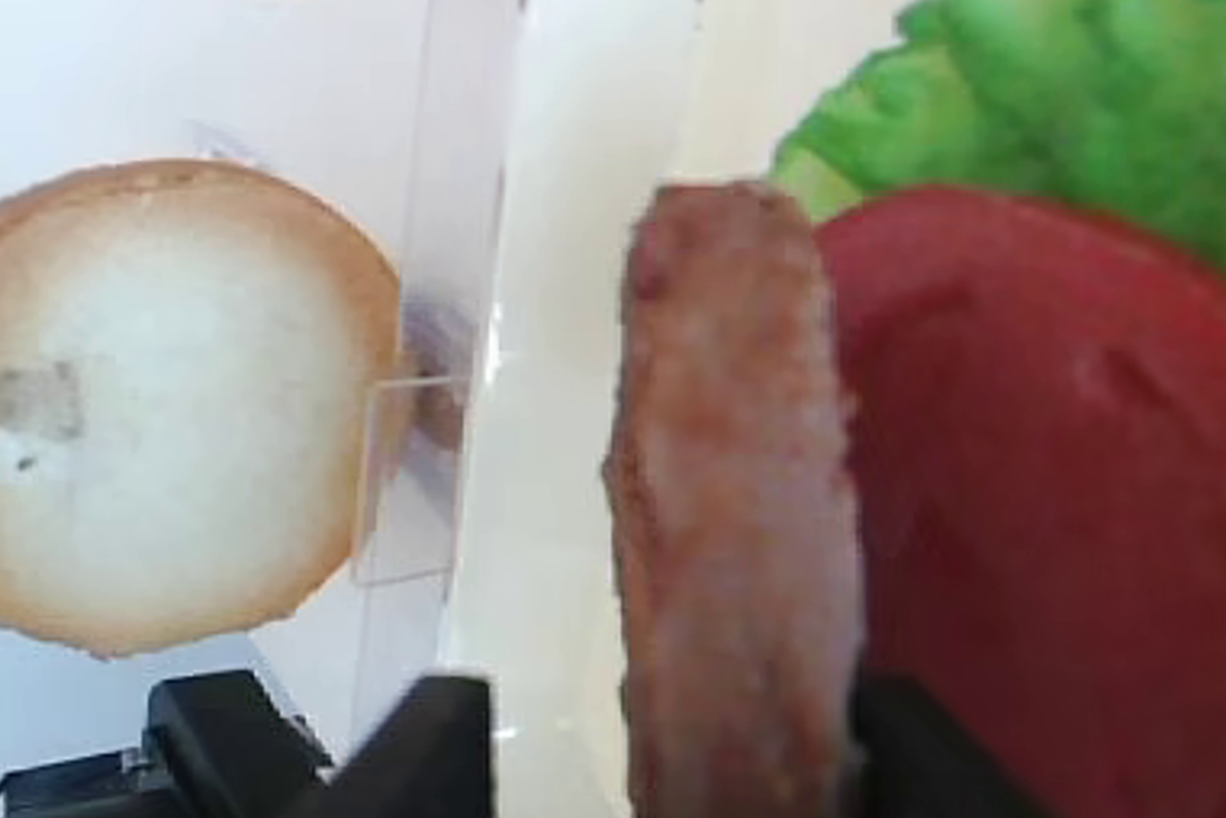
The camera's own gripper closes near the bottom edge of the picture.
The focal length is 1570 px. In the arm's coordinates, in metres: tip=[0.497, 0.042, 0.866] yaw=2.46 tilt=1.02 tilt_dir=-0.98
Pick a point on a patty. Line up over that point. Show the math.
Patty: pixel (738, 703)
Spot straight below the gripper: (1065, 693)
Gap right in the image ≈ 0.010 m (measured in the arm's xy plane; from this camera angle, the point appears left of the landing spot)
Gap up in the image ≈ 0.008 m
Image right, in the arm's axes = (cos(yaw), sin(yaw)) = (cos(2.46), sin(2.46)) = (-0.777, 0.630)
Image up, in the arm's axes = (-sin(yaw), cos(yaw)) = (-0.630, -0.777)
Move = gap right * image right + gap up * image up = 0.010 * (-0.777, 0.630) + 0.008 * (-0.630, -0.777) = (-0.013, 0.000) m
New position = tip + move = (0.497, 0.042) + (-0.013, 0.000) = (0.484, 0.042) m
Length of the move = sqrt((-0.013)^2 + 0.000^2) = 0.013 m
Lined up before moving (within 0.02 m)? 0.013 < 0.02, so yes
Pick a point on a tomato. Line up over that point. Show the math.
Tomato: pixel (1108, 607)
Spot straight below the gripper: (1065, 693)
Gap right in the image ≈ 0.004 m
Gap up in the image ≈ 0.009 m
Image right, in the arm's axes = (cos(yaw), sin(yaw)) = (cos(2.46), sin(2.46)) = (-0.777, 0.630)
Image up, in the arm's axes = (-sin(yaw), cos(yaw)) = (-0.630, -0.777)
Move = gap right * image right + gap up * image up = 0.004 * (-0.777, 0.630) + 0.009 * (-0.630, -0.777) = (-0.009, -0.004) m
New position = tip + move = (0.497, 0.042) + (-0.009, -0.004) = (0.488, 0.038) m
Length of the move = sqrt((-0.009)^2 + (-0.004)^2) = 0.010 m
Lined up before moving (within 0.02 m)? 0.010 < 0.02, so yes
